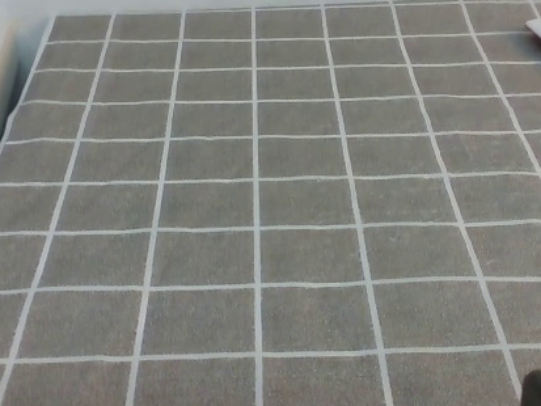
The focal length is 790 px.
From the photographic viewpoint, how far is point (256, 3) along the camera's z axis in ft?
1.906

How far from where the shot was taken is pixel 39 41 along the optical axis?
0.580 meters

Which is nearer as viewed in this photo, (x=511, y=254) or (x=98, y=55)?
(x=511, y=254)

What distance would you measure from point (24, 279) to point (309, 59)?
248mm

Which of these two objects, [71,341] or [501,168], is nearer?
[71,341]

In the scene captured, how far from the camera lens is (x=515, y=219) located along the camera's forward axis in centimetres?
38.6

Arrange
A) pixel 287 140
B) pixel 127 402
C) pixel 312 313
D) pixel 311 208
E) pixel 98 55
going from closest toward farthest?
pixel 127 402
pixel 312 313
pixel 311 208
pixel 287 140
pixel 98 55

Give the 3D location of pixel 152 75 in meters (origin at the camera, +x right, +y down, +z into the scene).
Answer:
(-0.075, -0.081, 0.504)

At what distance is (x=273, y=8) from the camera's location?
580mm

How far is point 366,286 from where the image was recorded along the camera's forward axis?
0.351 meters

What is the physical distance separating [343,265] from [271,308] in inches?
1.70

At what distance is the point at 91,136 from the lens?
44.8cm

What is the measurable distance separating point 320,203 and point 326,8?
0.753 feet

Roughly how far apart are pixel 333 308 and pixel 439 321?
45 mm

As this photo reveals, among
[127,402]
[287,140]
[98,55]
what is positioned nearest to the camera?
[127,402]

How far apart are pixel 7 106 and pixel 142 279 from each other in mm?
213

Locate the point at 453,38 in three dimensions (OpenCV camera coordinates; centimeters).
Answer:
(12.4, -11.1, 54.0)

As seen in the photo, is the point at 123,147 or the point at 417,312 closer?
the point at 417,312

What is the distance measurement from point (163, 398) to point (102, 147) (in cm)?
18.1

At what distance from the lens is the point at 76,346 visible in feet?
1.065

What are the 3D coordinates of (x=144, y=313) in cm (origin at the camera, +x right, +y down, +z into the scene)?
(-5.4, 4.8, 33.8)

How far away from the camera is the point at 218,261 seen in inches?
14.36

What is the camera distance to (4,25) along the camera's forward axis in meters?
0.564
